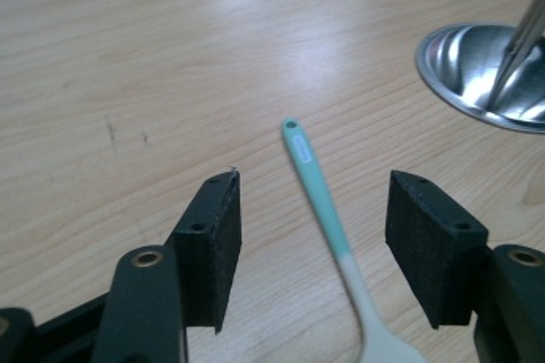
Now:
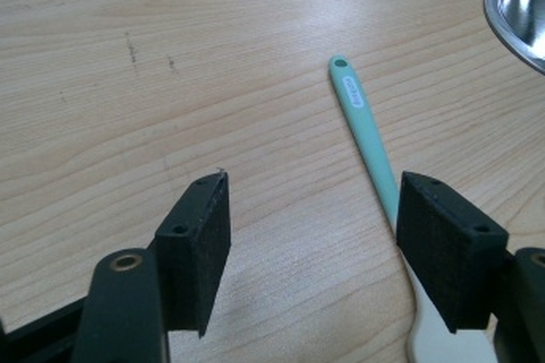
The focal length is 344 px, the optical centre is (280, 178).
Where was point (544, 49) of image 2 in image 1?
[472, 97]
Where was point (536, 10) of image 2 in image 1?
[459, 62]
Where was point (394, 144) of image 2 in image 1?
[340, 191]
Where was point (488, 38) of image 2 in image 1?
[421, 89]
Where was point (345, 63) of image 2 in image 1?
[294, 125]
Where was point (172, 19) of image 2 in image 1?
[146, 100]
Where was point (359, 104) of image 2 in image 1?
[307, 160]
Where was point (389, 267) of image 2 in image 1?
[339, 302]
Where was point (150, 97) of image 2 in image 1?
[127, 169]
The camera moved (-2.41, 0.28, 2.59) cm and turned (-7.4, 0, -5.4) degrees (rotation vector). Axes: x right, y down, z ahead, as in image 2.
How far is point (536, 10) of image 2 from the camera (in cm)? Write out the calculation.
In image 1: (459, 62)
Lens distortion: small
Without the rotation = (459, 62) rotated by (7.4, 0, 5.4) degrees = (481, 29)
Shift in x = 481 − 536 = -55 px
Pixels from centre = 481 − 280 = 201 px
Depth = (focal length × move right − pixels from centre × move ahead) / shift = (344 × (-2.41) − 201 × 2.59) / (-55) = (-829.04 − 520.59) / (-55) = -1349.63 / (-55) = 24.5 cm
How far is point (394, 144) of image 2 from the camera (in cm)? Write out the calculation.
In image 1: (340, 191)
Lens distortion: small
Without the rotation = (340, 191) rotated by (7.4, 0, 5.4) degrees = (341, 152)
Shift in x = 341 − 394 = -53 px
Pixels from centre = 341 − 280 = 61 px
Depth = (focal length × move right − pixels from centre × move ahead) / shift = (344 × (-2.41) − 61 × 2.59) / (-53) = (-829.04 − 157.99) / (-53) = -987.03 / (-53) = 18.6 cm
